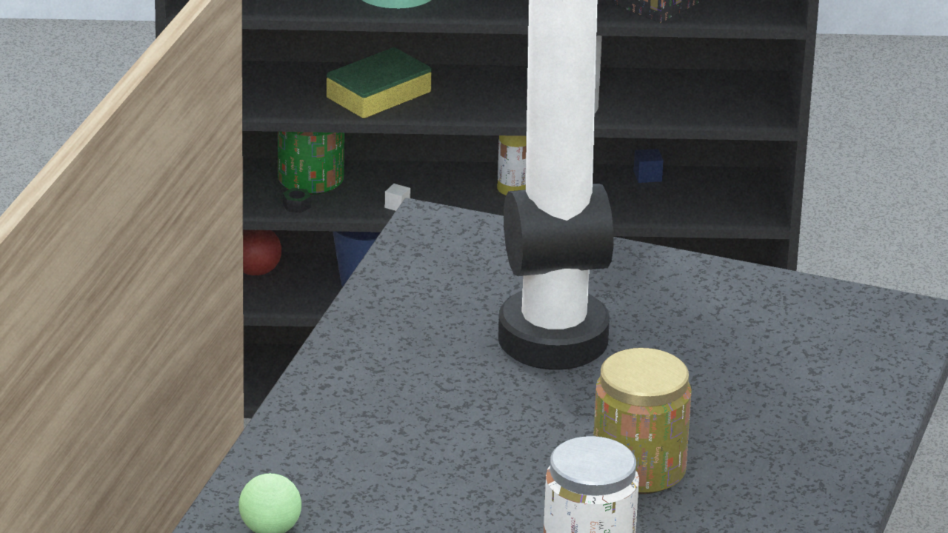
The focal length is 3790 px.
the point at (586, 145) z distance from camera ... 3.61 meters.
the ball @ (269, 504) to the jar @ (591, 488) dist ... 0.30 meters.
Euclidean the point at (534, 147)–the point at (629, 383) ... 0.27 meters.
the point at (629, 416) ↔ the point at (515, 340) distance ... 0.26 meters.
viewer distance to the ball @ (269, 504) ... 3.40 meters.
